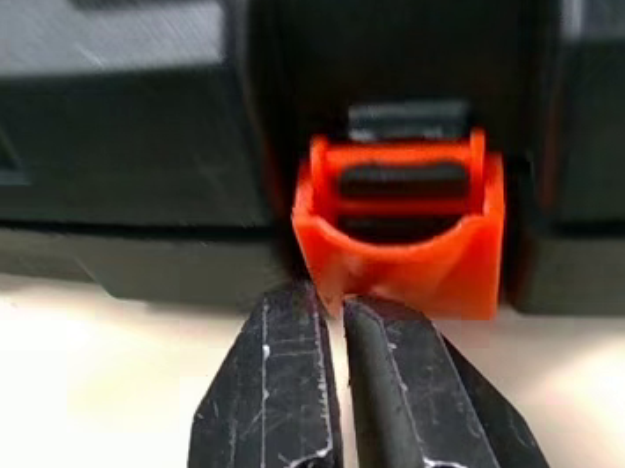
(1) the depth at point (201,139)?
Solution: 89 mm
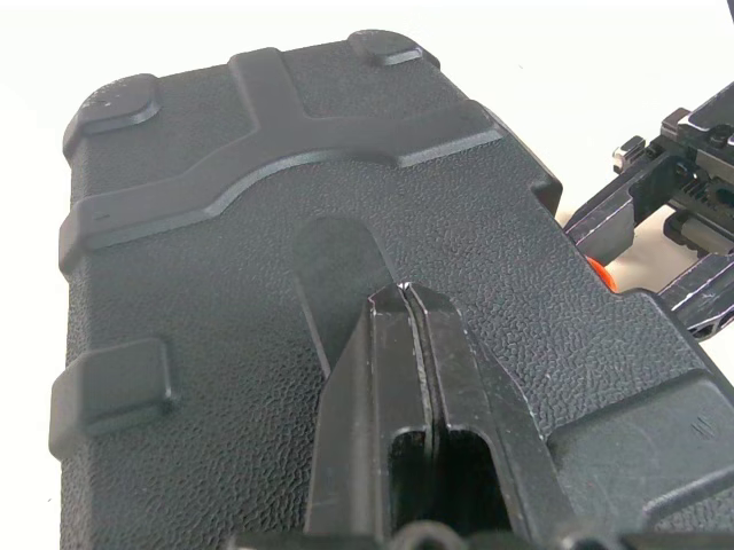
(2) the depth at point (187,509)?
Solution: 80 mm
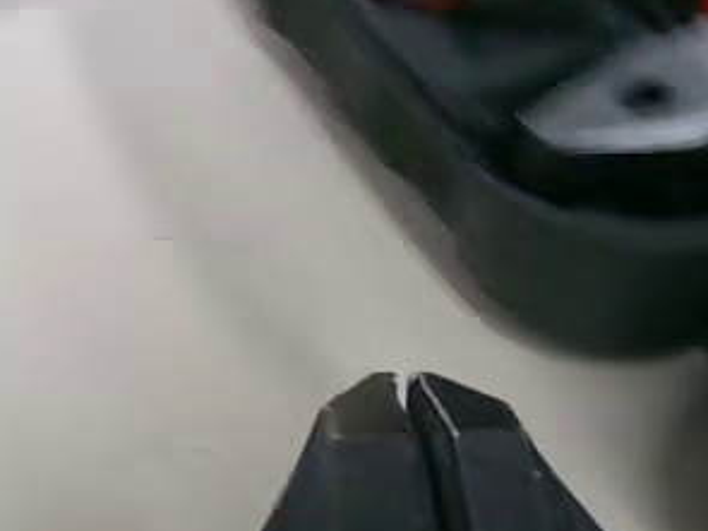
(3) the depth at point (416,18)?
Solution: 167 mm
